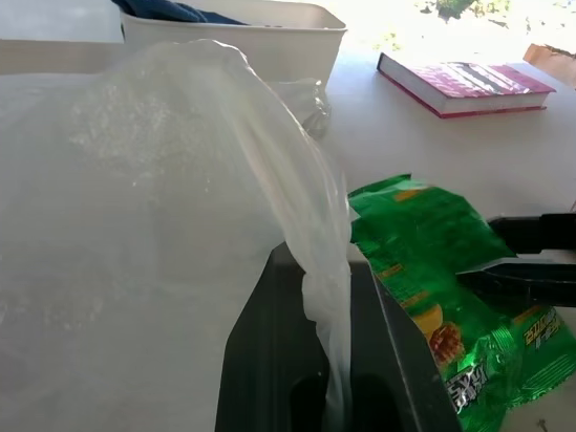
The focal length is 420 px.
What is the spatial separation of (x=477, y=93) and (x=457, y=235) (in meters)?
0.416

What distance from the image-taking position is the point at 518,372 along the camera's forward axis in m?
0.224

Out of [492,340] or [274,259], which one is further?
[492,340]

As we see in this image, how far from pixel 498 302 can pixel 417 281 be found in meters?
0.047

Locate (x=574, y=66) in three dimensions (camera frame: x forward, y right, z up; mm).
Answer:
(1216, 822, 430)

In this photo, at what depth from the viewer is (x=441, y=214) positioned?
28.2 centimetres

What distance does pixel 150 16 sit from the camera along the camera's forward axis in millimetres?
427

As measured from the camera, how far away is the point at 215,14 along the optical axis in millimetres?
513

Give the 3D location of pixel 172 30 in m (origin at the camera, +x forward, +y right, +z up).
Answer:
(0.429, -0.121, 0.194)

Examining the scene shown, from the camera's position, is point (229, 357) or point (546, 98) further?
point (546, 98)

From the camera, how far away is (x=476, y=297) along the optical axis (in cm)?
24.5

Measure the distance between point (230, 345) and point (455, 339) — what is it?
200 millimetres

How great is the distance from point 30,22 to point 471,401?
2.572 ft

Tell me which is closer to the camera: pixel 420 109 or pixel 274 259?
pixel 274 259

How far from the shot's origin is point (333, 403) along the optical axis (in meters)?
0.058

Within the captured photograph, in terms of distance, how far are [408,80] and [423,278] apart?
47.2 cm

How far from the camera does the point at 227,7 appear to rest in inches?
21.00

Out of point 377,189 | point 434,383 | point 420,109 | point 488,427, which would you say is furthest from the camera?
point 420,109

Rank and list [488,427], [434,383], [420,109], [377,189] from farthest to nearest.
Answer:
[420,109] > [377,189] > [488,427] > [434,383]

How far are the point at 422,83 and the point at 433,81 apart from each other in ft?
0.053

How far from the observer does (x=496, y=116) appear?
629 mm

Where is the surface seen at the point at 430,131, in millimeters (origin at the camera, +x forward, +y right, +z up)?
(543, 184, 109)

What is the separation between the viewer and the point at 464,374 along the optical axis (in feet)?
0.714
